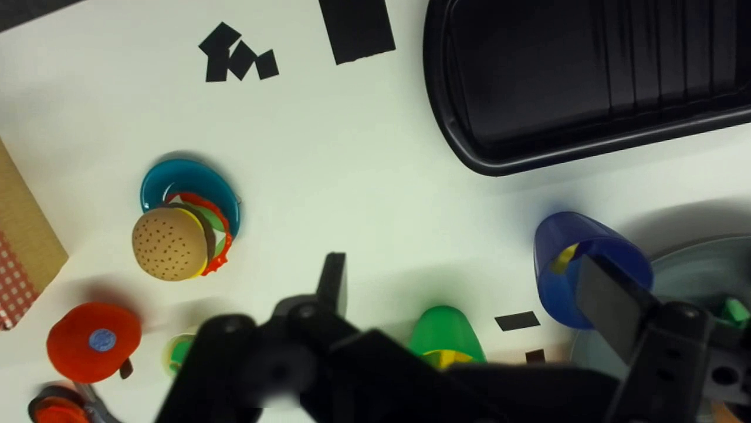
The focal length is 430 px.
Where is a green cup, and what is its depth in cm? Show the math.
Position in the image: (443, 330)
Edges: (409, 342), (473, 332)
Size in the image = sqrt((473 - 409)^2 + (342 - 332)^2) = 65 px
Physical size ≈ 6.0 cm
Depth = focal length * physical size / size in the image = 430 * 6.0 / 65 = 39.7 cm
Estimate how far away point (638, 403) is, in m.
0.074
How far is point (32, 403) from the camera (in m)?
0.525
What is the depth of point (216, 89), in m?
0.371
